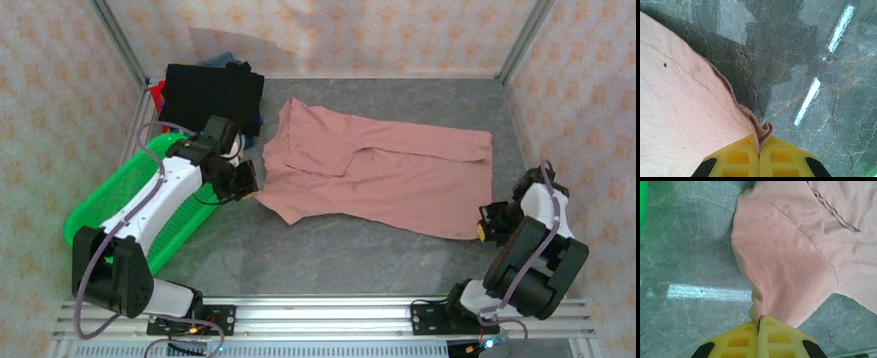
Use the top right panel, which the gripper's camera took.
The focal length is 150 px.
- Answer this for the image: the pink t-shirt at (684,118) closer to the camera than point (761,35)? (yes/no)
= No
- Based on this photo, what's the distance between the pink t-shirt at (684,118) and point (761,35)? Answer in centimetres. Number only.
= 10.9
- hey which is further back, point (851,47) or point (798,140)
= point (798,140)
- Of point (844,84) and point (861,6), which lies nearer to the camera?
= point (861,6)
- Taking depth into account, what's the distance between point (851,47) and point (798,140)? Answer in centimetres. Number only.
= 9.8
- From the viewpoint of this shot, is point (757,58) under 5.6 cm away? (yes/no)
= No
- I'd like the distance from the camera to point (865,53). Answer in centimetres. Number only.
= 9.2
